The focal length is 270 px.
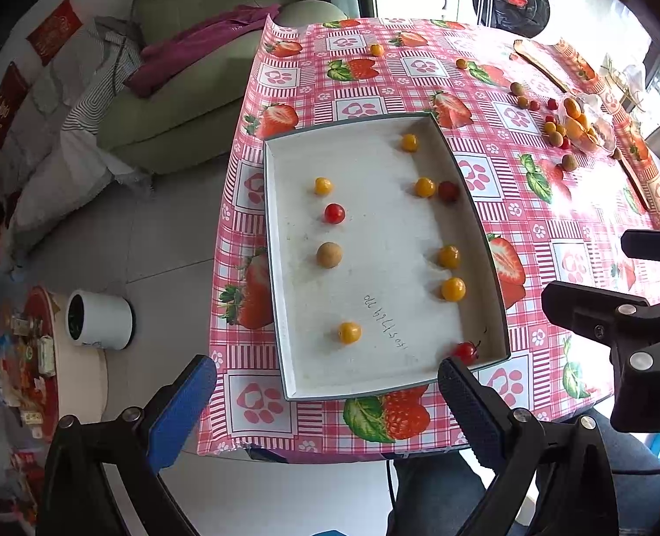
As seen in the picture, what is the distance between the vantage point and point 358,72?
367 mm

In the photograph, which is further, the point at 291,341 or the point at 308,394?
the point at 291,341

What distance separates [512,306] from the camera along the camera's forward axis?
23.9 cm

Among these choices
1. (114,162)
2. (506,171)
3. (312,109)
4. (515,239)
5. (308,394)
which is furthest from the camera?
(114,162)

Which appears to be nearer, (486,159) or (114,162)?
(486,159)

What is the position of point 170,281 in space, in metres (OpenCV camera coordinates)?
(-0.652, 0.049, 0.964)

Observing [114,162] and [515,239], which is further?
[114,162]

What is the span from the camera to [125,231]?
1.099 meters

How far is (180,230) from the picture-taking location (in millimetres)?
1024

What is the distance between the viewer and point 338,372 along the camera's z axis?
0.246m

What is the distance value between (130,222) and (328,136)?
1.312m

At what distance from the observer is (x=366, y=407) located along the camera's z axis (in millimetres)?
236

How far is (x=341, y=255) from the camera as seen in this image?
10.86 inches

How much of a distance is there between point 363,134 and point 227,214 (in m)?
0.192

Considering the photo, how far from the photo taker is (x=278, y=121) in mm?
349

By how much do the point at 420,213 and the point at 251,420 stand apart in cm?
28.5

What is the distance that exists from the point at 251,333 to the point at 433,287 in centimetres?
19.1

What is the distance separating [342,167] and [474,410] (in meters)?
0.290

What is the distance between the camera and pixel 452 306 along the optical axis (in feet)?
0.808

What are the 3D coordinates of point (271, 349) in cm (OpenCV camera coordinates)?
(-6.0, 8.4, 26.4)

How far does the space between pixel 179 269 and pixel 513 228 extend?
3.574 ft

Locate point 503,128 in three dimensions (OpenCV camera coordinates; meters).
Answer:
(0.257, -0.210, 0.299)

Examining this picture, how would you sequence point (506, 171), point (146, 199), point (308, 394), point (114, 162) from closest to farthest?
point (308, 394), point (506, 171), point (114, 162), point (146, 199)
